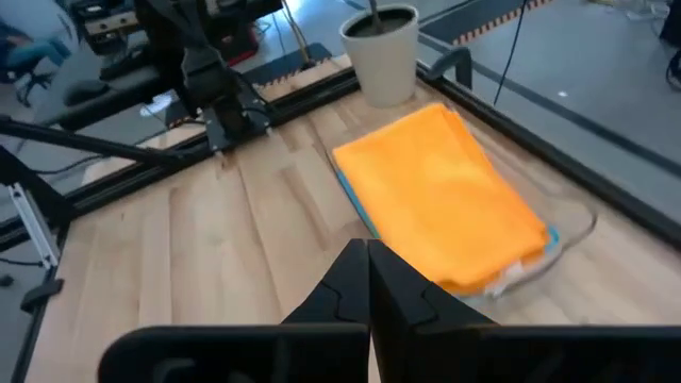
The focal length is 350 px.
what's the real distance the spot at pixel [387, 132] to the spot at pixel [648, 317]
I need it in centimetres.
approx. 31.3 cm
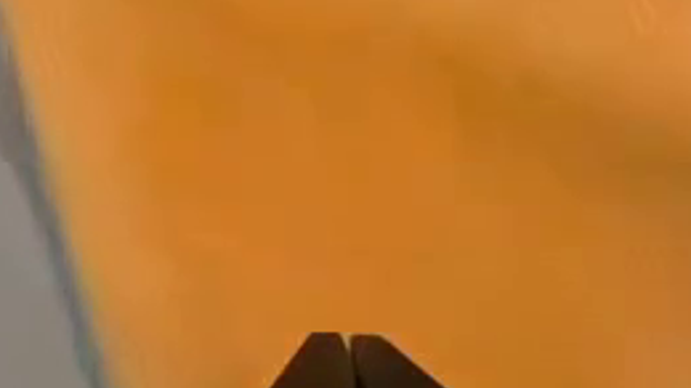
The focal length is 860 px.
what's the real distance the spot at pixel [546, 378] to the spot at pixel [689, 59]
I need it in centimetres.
approx. 8.9 cm
